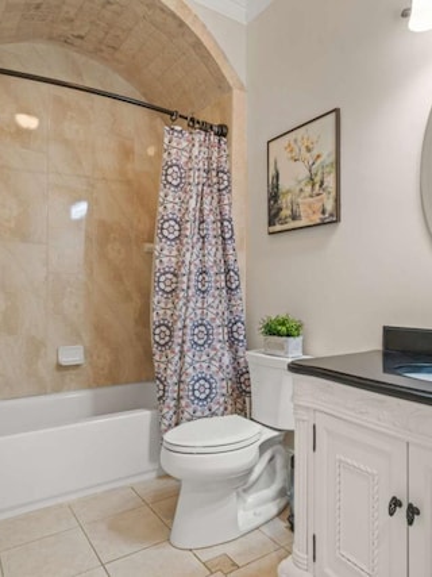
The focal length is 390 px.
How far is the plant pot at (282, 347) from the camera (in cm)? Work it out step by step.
Edges: (262, 346), (303, 346)
True size ≈ 19.8 cm
Size in pixels = 303 - 262 = 41 px
Depth = focal length * true size / size in pixels = 390 * 19.8 / 41 = 188.3 cm
